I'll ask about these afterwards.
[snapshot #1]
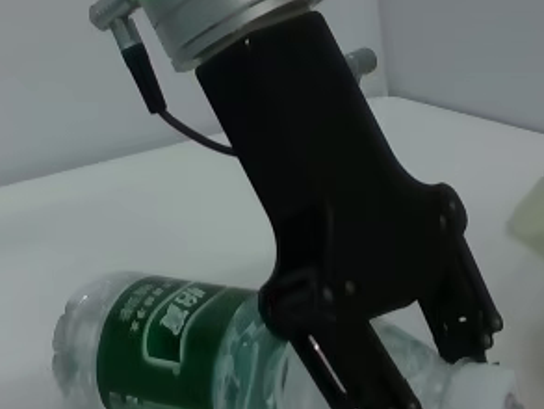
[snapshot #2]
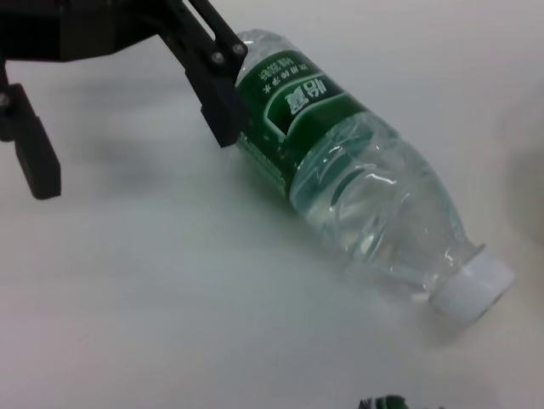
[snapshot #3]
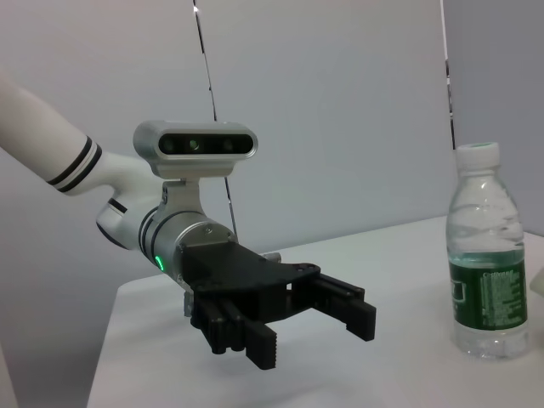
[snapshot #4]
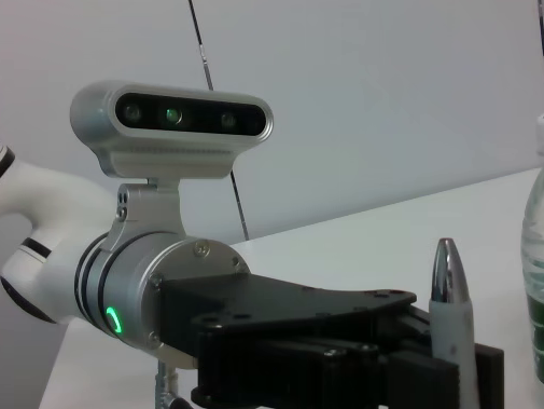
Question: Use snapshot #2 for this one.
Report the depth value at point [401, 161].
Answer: I'd estimate 8.7 inches.

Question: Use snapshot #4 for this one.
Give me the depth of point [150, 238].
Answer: 12.0 inches from the camera.

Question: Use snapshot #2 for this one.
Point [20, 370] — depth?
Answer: The depth is 8.3 inches.

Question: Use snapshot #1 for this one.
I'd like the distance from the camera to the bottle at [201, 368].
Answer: Approximately 15.3 inches.

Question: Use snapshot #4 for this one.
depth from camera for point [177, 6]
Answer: The depth is 28.1 inches.

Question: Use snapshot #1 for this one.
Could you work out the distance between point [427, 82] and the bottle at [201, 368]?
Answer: Roughly 20.8 inches in a straight line.

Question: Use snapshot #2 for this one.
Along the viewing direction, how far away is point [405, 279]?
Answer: It's about 9.0 inches away.

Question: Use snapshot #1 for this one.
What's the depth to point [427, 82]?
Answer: It's 34.4 inches away.

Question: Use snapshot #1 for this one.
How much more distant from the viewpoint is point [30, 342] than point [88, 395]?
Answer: Something like 4.2 inches.

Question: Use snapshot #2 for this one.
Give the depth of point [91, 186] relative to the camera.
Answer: Looks like 10.6 inches.

